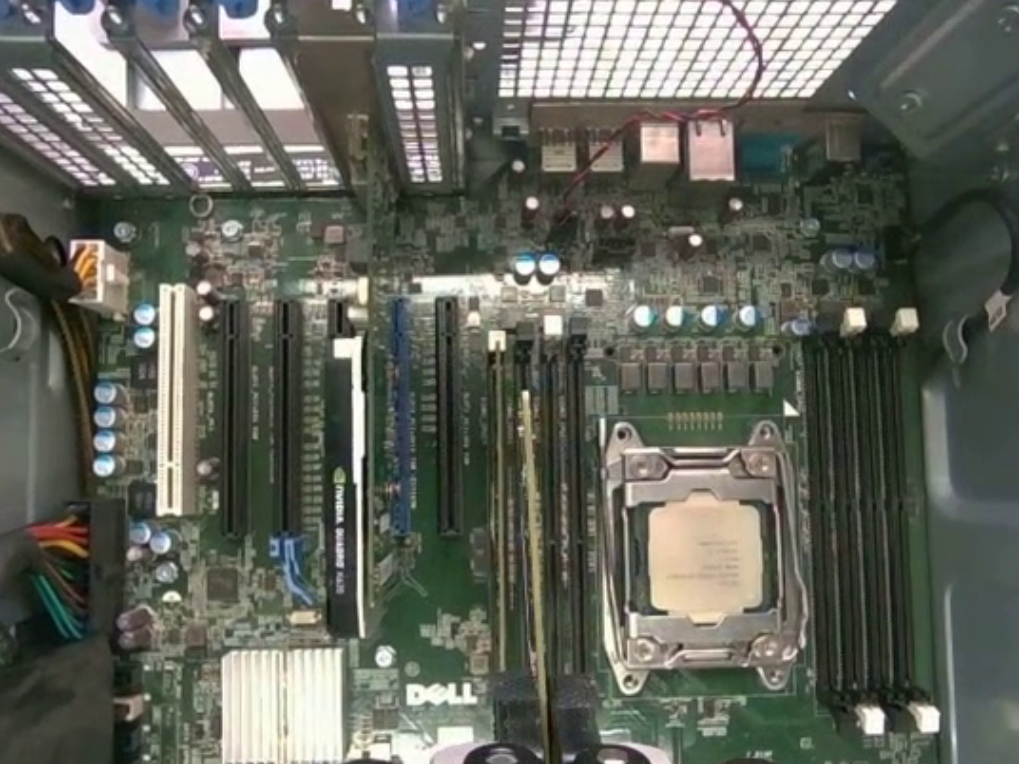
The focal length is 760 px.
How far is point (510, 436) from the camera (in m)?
0.290
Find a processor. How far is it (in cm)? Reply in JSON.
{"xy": [698, 552], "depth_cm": 28.3}
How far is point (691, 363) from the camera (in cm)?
29.3
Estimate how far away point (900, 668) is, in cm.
28.5
